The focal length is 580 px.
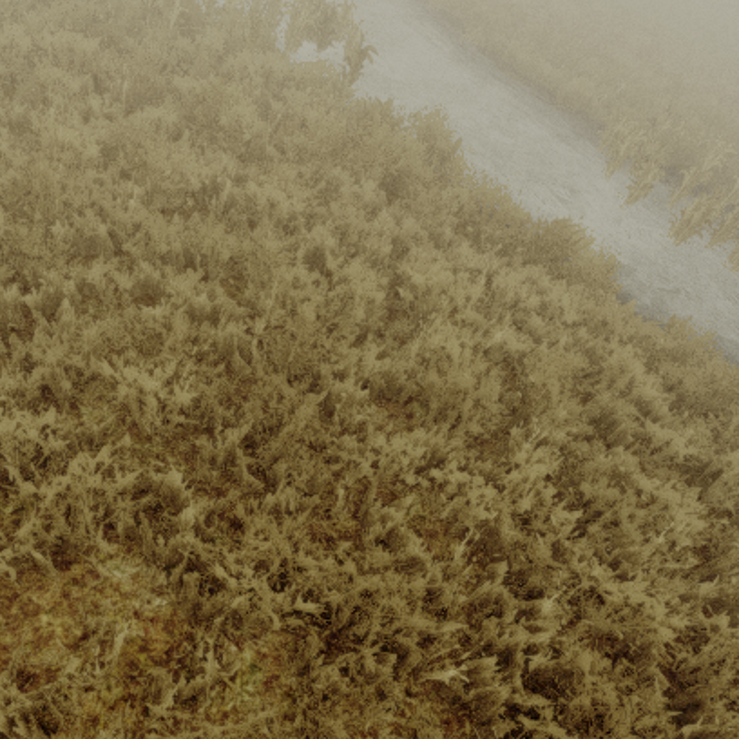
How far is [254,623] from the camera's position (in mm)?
3273

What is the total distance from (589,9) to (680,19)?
759cm

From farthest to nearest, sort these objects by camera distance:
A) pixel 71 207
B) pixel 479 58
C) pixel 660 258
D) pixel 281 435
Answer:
pixel 479 58 → pixel 660 258 → pixel 71 207 → pixel 281 435

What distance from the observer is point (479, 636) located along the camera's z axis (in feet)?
11.5

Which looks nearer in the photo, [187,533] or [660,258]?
[187,533]

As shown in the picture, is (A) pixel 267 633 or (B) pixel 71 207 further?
(B) pixel 71 207

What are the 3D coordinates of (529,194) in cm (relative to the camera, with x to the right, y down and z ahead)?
(233, -260, 907)

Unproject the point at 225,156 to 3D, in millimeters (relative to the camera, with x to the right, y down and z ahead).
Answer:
(-1511, -2185, 5884)

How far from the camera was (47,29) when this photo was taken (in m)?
6.29

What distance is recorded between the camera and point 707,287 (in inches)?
350

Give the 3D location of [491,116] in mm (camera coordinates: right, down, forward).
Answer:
(2122, -4539, 10886)

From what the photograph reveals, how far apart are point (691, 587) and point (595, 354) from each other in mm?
2265

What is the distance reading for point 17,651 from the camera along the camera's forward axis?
2496 millimetres

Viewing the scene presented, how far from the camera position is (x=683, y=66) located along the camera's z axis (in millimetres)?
17157

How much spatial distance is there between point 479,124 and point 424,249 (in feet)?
18.0

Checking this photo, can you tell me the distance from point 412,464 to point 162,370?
6.29 feet

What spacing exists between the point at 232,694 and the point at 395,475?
1922mm

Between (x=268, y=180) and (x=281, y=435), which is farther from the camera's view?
(x=268, y=180)

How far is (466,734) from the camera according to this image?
333 cm

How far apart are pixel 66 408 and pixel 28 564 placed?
3.38ft

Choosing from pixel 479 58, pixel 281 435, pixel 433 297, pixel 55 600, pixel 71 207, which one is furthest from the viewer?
pixel 479 58

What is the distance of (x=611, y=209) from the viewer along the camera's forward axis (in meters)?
9.72

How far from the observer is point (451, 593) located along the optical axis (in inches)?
148
